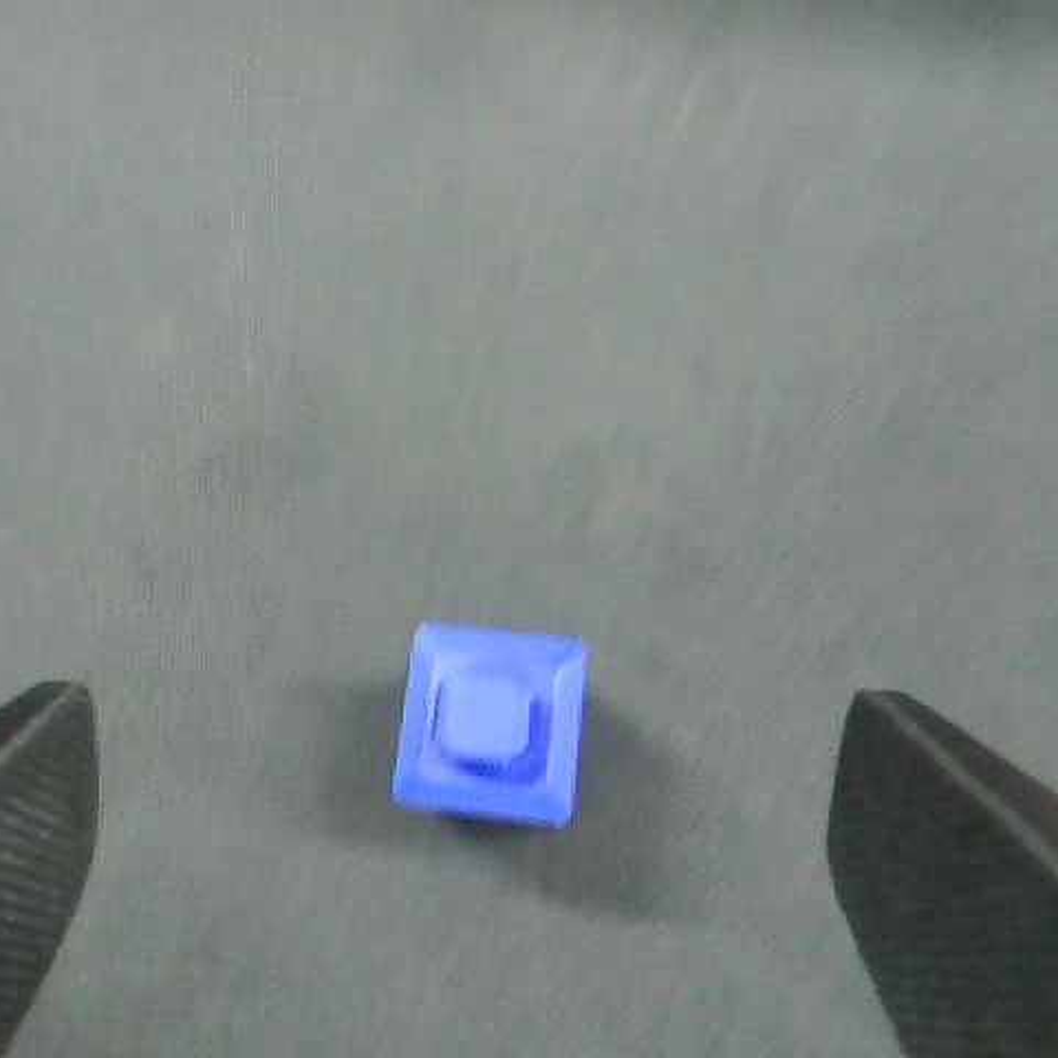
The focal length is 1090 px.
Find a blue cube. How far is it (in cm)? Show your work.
Location: (492, 710)
Opposite edges: (481, 816), (503, 630)
Size in the image = √((503 − 481)² + (816 − 630)²) = 187 px
True size ≈ 4.9 cm
Distance from the camera = focal length × true size / size in the image = 1090 × 4.9 / 187 = 28.6 cm
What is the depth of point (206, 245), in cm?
41.7
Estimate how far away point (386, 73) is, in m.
0.435
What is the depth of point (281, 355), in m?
0.399
